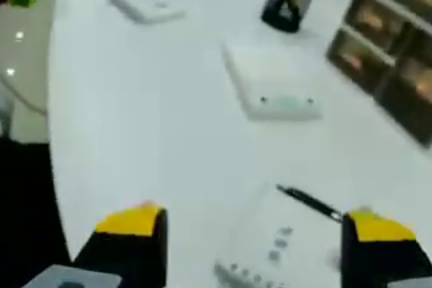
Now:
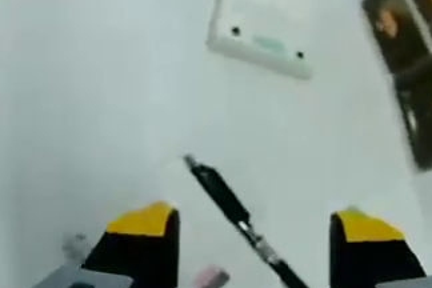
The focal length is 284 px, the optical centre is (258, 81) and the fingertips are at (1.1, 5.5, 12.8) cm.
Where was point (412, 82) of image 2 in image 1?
[388, 92]
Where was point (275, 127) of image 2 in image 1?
[317, 153]
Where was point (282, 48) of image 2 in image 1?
[297, 101]
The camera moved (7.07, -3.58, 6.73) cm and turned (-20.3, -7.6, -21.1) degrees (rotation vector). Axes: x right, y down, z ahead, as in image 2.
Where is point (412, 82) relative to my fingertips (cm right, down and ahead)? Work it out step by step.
Match in image 1: (388, 92)
Lens distortion: too large to triangulate
Depth ≈ 27.3 cm
Right of the camera ≈ 16.6 cm
Down from the camera ≈ 0.1 cm
From the fingertips = (right, down, depth) - fingertips = (16.6, 0.1, 27.3) - (1.1, 5.5, 12.8) = (15.5, -5.4, 14.5) cm
Between the fingers? no
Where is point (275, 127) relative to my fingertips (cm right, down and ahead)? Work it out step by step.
Match in image 1: (317, 153)
Lens distortion: small
Without the rotation = (317, 153) rotated by (20.3, 7.6, 21.1) degrees = (342, 77)
Parallax in x = 342 - 275 = 67 px
Pixels from centre = 342 - 258 = 84 px
Depth = (focal length · move right - pixels from centre · move ahead) / parallax = (284 · 7.07 - 84 · 6.73) / 67 = (2007.88 - 565.32) / 67 = 1442.56 / 67 = 21.5 cm
Right of the camera = (x - centre x) · depth / focal length = (275 - 258) · 21.5 / 284 = 1.3 cm
Down from the camera = (y - centre y) · depth / focal length = (127 - 81) · 21.5 / 284 = 3.5 cm
From the fingertips = (right, down, depth) - fingertips = (1.3, 3.5, 21.5) - (1.1, 5.5, 12.8) = (0.2, -2.0, 8.7) cm
Between the fingers? no
